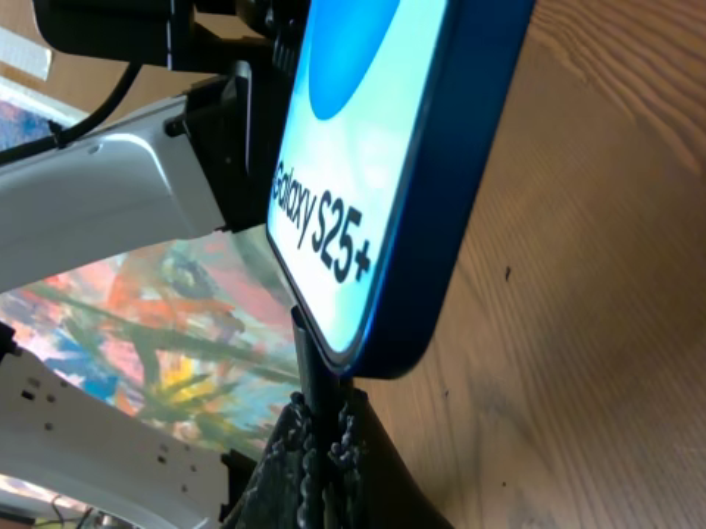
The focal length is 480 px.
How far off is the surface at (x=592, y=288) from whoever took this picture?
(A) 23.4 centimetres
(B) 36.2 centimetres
B
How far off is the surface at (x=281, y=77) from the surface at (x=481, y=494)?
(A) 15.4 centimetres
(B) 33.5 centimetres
B
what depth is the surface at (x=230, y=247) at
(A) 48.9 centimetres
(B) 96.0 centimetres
B
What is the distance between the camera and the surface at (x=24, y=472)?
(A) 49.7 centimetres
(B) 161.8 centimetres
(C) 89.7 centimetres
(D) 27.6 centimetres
D
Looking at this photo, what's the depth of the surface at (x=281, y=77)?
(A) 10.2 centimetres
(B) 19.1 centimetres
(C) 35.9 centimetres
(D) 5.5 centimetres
B
